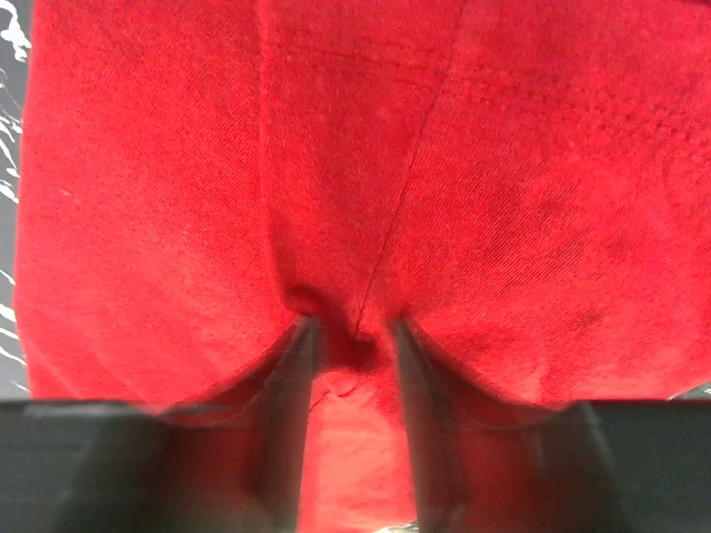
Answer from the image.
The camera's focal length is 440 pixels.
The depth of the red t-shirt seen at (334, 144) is 10.8 cm.
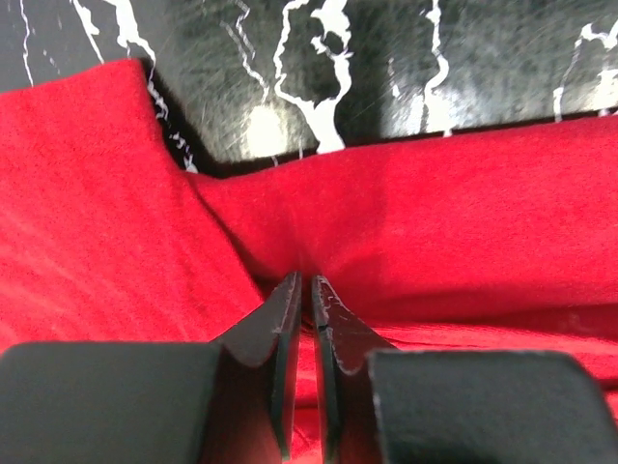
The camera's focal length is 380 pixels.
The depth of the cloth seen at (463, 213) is 12.4 cm.
